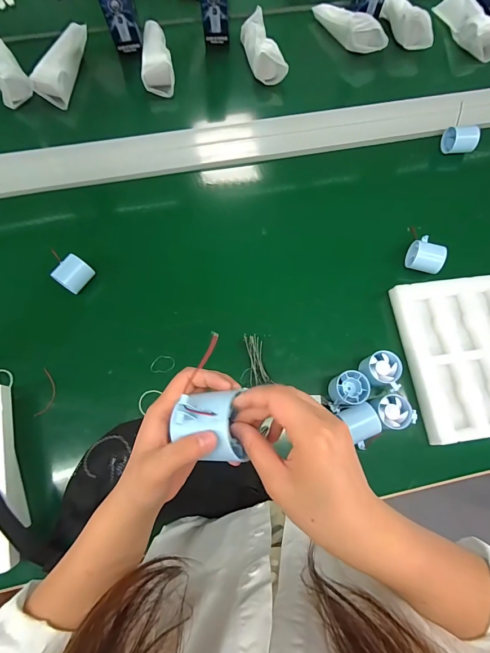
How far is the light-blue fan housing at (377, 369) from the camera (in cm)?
57.8
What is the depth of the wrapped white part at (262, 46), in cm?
82.5
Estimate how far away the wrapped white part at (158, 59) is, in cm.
80.5
